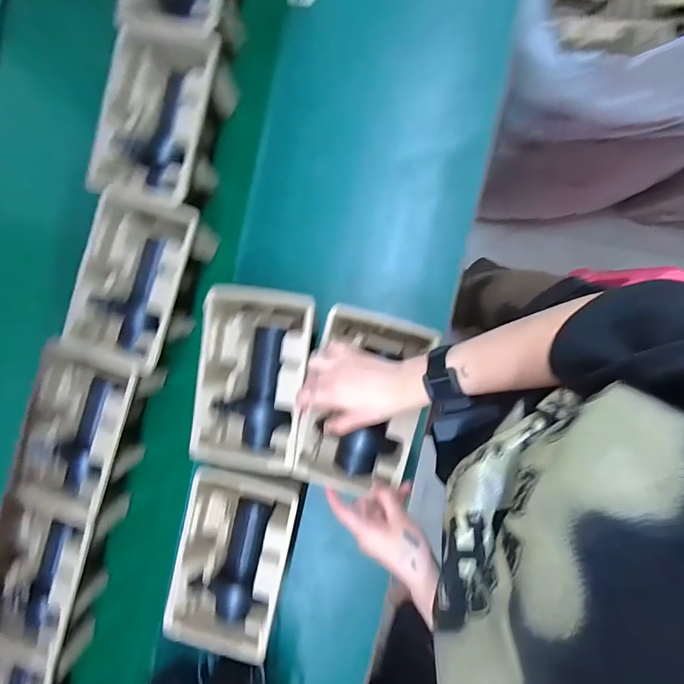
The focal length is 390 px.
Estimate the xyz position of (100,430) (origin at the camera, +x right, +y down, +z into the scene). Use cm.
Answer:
(-33.3, 12.3, 54.0)

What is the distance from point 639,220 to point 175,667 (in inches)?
59.22

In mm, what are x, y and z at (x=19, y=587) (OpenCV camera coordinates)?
(-478, 365, 579)

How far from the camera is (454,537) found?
0.955ft

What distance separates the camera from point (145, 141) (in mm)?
561

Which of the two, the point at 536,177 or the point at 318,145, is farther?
the point at 536,177

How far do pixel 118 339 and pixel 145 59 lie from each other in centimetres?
40.1

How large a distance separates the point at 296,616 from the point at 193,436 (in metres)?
0.356

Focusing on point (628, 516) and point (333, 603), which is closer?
point (628, 516)

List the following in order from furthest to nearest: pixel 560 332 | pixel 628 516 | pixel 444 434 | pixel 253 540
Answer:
pixel 253 540 > pixel 444 434 > pixel 560 332 > pixel 628 516

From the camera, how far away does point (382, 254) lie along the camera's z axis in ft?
2.121

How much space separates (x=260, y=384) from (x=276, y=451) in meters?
0.094

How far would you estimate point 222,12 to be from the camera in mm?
534

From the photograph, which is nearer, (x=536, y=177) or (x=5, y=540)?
(x=5, y=540)

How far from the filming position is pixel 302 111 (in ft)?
2.068

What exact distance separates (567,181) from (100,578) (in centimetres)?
138.1

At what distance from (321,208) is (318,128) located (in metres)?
0.126

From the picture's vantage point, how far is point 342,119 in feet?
2.095

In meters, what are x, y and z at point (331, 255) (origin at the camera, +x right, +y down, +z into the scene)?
(-0.017, -0.144, 0.654)

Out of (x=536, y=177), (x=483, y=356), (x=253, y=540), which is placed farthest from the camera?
(x=536, y=177)

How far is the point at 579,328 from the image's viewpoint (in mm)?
298

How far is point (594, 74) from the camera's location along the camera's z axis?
59.8 centimetres

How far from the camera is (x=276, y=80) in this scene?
2.019 feet
